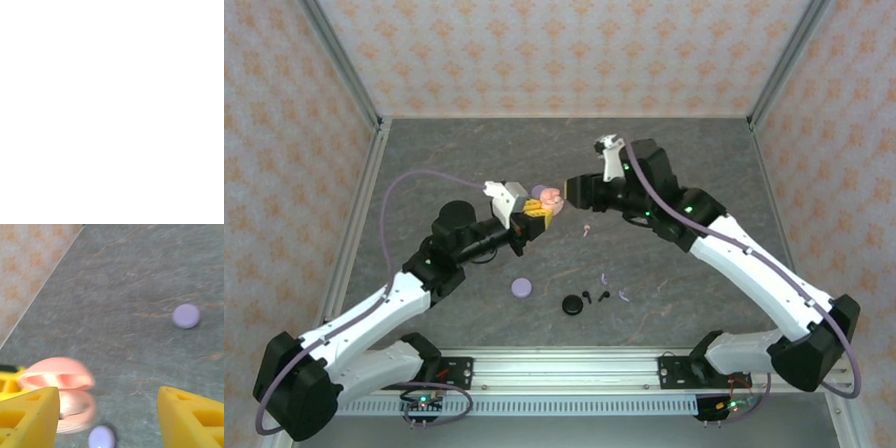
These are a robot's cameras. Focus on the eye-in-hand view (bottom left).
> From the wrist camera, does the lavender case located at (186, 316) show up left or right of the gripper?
The lavender case located at (186, 316) is positioned to the gripper's right.
